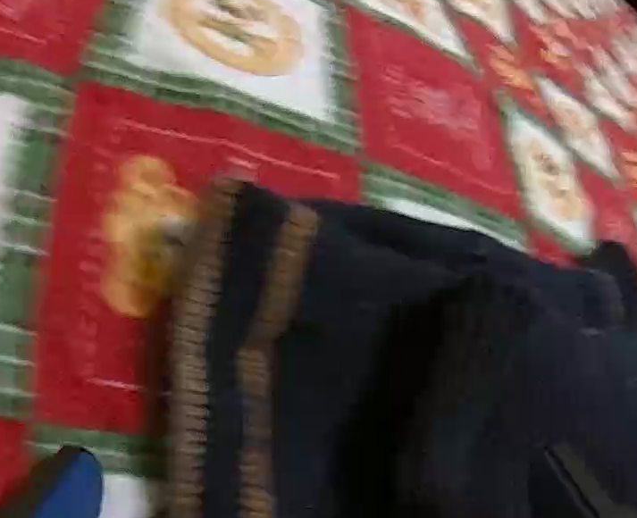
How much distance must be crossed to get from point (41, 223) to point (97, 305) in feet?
0.08

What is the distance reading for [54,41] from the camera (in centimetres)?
13.9

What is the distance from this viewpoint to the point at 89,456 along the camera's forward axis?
9.8cm

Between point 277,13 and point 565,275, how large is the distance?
0.15 meters

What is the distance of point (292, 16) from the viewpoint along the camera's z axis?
0.20m

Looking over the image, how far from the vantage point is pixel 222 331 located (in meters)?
0.12

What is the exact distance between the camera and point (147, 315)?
0.414ft

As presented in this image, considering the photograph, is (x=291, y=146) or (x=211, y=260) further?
(x=291, y=146)

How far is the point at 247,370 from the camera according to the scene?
0.12 m

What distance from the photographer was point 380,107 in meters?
0.20

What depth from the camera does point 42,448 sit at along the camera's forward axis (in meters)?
0.10

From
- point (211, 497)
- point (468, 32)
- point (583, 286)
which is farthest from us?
point (468, 32)

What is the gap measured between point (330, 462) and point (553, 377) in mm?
80

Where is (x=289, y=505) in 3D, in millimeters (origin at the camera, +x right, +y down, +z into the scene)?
(-6, 54, 112)

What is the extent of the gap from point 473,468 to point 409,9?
0.24 m

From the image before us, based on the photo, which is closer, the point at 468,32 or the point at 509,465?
the point at 509,465

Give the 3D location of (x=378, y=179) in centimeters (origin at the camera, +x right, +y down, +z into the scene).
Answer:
(2.0, -2.7, 18.5)

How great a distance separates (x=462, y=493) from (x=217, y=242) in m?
0.09

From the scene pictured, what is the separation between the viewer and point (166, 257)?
0.13m

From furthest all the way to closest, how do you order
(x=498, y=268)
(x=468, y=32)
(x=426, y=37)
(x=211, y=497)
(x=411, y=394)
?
(x=468, y=32), (x=426, y=37), (x=498, y=268), (x=411, y=394), (x=211, y=497)

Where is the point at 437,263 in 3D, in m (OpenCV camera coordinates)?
(0.034, 0.001, 0.152)

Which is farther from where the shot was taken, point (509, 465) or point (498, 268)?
point (498, 268)

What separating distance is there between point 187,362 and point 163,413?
0.01m
